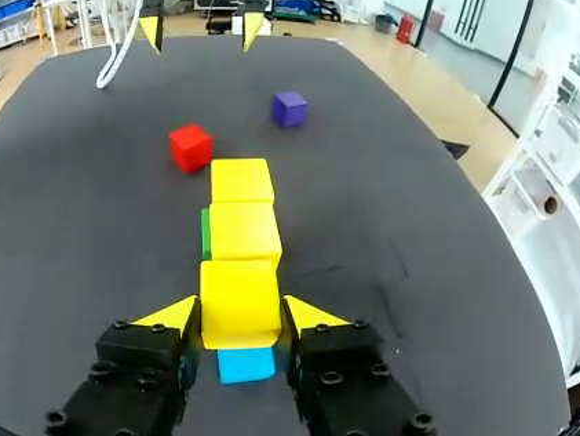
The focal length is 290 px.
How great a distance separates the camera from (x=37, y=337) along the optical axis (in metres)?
0.137

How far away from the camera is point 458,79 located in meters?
3.191

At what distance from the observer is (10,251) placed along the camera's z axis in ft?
0.540

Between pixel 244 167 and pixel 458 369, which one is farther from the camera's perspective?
pixel 458 369

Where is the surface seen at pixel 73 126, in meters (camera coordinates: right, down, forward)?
(-0.263, -0.109, 0.272)

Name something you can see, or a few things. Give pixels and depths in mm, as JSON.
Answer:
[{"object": "blue cube", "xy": [244, 366], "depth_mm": 143}, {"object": "end yellow cube", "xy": [240, 300], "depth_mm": 104}, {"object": "purple cube", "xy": [290, 108], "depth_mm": 311}]

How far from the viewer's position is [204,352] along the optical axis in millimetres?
168

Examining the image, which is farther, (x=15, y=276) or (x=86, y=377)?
(x=15, y=276)

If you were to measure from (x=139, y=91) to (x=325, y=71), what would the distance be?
308 mm

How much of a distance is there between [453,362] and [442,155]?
0.908ft

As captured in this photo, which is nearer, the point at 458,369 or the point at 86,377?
the point at 86,377

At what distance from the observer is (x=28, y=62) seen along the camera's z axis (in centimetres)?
185.1

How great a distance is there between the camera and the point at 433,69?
310.6 centimetres

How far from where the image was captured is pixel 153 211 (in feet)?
0.742

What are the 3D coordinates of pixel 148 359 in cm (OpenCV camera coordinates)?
(-3.5, 3.8, 6.3)

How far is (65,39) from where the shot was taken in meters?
2.246

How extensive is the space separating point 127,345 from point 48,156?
0.980 feet

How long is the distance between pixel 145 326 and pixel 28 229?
0.218m
